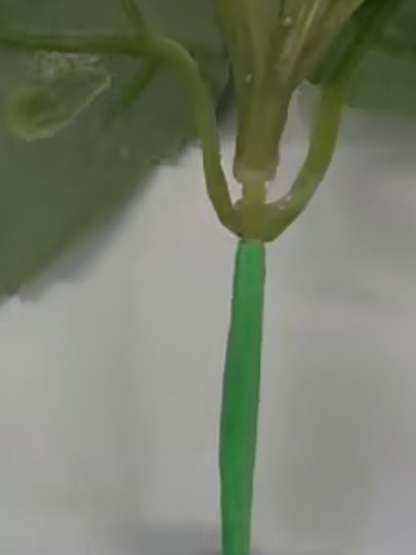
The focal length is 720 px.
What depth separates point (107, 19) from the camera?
0.304 feet

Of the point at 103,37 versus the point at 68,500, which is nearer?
the point at 103,37

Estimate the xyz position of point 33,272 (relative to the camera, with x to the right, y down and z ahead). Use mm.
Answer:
(-25, -1, 105)

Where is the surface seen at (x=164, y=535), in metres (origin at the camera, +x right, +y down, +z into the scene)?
(-0.007, 0.040, 0.114)

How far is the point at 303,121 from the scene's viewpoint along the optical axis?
0.317 feet

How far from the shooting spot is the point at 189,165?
100 millimetres

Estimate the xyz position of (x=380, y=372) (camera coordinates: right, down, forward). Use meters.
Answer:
(0.025, 0.014, 0.104)

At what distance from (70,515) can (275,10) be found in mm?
82

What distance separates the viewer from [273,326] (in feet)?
0.34

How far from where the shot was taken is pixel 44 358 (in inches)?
4.32

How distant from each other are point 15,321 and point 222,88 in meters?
0.05

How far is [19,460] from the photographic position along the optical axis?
0.11 meters

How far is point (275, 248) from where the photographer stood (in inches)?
4.00

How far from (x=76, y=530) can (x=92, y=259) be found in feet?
0.14

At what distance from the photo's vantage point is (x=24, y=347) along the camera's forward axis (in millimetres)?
110

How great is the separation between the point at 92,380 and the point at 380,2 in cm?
6.7

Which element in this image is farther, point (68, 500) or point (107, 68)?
point (68, 500)

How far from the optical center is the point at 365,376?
104 millimetres
